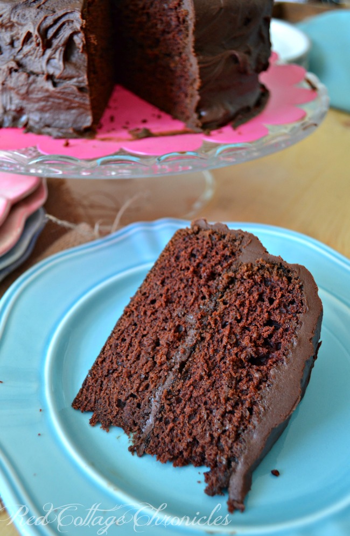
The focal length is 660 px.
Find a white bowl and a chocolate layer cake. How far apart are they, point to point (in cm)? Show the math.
White bowl: at (289, 42), depth ≈ 58.6 cm
Chocolate layer cake: at (208, 355), depth ≈ 30.3 cm
Gap in the image plane ≈ 25.5 cm
Depth gap = 58.6 − 30.3 = 28.3 cm
Distance = √(gap in the image plane² + depth gap²) = √(25.5² + 28.3²) = 38.1 cm
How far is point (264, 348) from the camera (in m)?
0.293
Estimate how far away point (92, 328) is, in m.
0.344
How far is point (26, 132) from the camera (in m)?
0.412
